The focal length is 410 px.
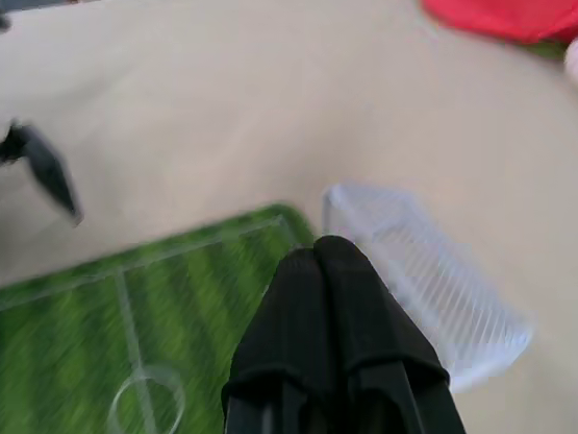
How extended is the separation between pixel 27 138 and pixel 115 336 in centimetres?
13.5

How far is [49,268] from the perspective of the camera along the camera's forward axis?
9.90 inches

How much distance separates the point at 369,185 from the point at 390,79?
0.531ft

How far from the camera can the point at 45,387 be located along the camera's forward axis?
20.2 centimetres

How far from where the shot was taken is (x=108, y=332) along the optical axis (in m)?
0.22

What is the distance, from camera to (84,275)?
24.6 cm

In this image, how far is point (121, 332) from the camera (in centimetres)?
22.3

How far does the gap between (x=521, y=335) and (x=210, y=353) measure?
15.3 centimetres

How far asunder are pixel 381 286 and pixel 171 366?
0.566ft

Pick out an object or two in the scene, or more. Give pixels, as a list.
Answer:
- goal [430, 279]

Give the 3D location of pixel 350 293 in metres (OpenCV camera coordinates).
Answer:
(0.010, 0.013, 0.067)

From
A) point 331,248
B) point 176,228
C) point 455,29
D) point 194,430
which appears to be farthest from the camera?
point 455,29

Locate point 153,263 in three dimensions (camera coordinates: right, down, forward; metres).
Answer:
(-0.083, 0.028, 0.253)

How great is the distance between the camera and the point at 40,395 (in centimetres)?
19.9

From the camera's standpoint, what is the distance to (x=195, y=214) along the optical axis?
0.28 metres

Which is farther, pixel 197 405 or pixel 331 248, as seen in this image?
pixel 197 405

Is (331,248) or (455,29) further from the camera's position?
(455,29)

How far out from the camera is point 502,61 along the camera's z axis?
44.2 cm
